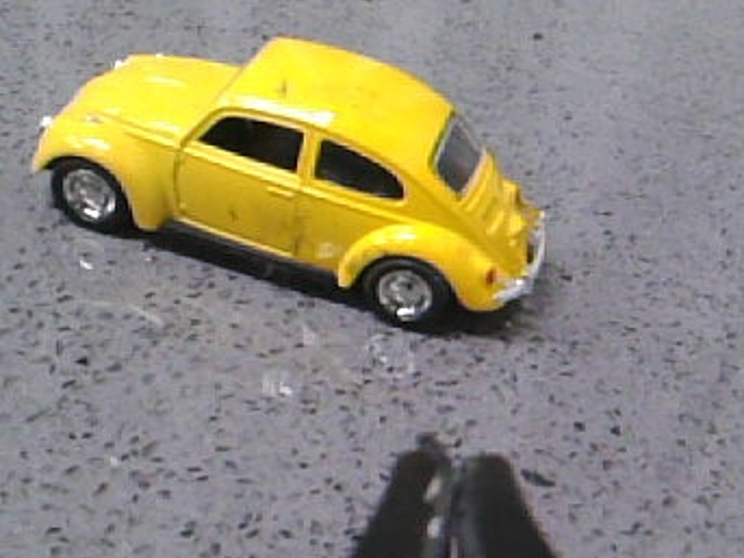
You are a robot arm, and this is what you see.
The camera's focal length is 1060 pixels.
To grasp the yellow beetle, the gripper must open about 4.6 centimeters.
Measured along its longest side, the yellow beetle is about 10.3 centimeters.
